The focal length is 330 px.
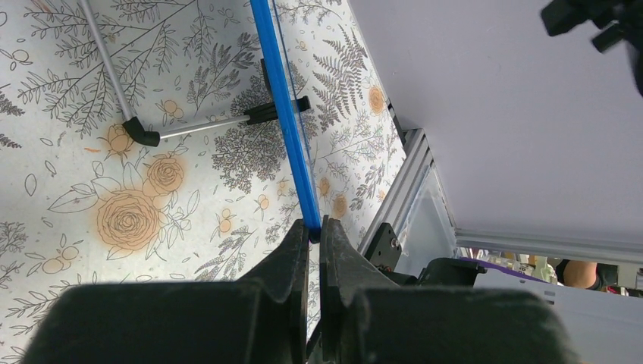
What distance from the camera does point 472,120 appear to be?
551 mm

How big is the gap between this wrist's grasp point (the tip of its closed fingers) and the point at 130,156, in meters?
0.157

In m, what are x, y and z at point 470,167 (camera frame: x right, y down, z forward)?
(0.282, -0.034, 0.622)

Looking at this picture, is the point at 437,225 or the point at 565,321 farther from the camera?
the point at 437,225

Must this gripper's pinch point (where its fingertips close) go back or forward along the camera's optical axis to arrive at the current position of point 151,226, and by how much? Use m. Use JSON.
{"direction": "forward", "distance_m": 0.086}

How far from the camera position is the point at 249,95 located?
11.94 inches

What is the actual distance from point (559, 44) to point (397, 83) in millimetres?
229

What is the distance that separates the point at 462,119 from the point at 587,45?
0.188 metres

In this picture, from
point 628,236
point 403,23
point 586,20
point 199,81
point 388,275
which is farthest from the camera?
point 628,236

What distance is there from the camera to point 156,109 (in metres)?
0.238

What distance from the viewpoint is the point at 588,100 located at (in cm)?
45.1

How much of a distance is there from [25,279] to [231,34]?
232mm

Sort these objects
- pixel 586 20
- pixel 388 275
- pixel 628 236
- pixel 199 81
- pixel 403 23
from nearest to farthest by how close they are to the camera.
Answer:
pixel 586 20 → pixel 199 81 → pixel 388 275 → pixel 403 23 → pixel 628 236

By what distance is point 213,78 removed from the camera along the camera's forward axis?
27.5cm

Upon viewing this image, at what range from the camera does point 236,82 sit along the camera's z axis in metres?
0.293

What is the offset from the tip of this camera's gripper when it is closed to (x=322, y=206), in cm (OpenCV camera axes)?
(0.1, 0.6, 23.6)

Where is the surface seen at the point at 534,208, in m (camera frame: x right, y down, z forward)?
(0.404, 0.043, 0.617)

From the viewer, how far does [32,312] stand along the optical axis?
0.186 m

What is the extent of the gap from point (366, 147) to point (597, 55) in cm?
31.3

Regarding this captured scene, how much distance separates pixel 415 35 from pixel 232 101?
1.107 ft

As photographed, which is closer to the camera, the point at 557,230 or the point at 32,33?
the point at 32,33

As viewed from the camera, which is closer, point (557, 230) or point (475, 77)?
point (475, 77)

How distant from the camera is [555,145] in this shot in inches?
20.34

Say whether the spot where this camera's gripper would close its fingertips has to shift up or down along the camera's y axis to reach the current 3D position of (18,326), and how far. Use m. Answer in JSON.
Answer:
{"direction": "down", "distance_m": 0.060}

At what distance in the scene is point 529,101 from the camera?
48.8 centimetres

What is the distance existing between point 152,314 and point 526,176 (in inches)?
26.30

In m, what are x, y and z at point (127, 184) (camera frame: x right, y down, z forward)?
(-0.135, -0.001, 0.223)
